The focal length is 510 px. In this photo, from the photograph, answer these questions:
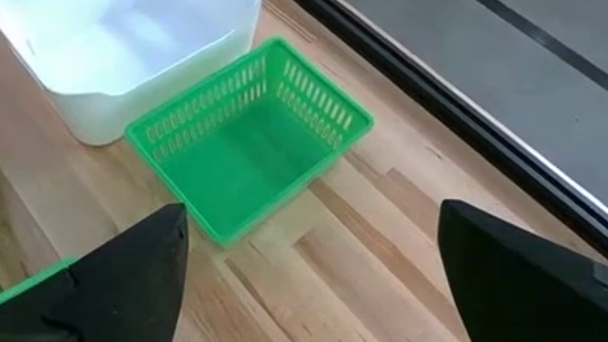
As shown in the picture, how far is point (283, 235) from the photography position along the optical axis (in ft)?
1.275

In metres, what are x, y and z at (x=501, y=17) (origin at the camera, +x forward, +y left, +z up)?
(2.030, -0.787, 0.615)

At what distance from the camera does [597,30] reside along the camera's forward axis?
2.066m

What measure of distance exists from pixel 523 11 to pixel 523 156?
1874mm

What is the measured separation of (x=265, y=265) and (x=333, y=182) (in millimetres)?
90

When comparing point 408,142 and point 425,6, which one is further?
point 425,6

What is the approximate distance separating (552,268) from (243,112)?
0.377m

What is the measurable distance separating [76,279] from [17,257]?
1.098 feet

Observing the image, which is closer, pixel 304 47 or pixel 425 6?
pixel 304 47

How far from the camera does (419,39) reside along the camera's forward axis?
1.907 metres

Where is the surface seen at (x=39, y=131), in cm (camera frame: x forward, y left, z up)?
(40.2, 22.0, 3.3)

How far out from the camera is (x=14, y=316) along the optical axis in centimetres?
5.9

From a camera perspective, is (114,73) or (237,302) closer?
(237,302)

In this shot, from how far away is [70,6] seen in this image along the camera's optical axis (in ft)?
1.412

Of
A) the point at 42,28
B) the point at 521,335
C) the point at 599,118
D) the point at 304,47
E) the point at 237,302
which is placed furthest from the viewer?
the point at 599,118

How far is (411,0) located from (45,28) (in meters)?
1.807

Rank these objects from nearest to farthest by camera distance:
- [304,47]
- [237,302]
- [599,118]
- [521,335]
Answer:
[521,335] → [237,302] → [304,47] → [599,118]

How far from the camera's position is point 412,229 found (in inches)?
16.04

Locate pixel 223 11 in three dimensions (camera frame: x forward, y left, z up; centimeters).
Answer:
(45.7, 7.5, 14.9)

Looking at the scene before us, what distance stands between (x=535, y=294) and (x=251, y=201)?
13.01 inches

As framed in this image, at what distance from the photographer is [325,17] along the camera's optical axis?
50.4cm

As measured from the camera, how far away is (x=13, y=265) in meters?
0.348

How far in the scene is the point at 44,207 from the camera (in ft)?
1.221
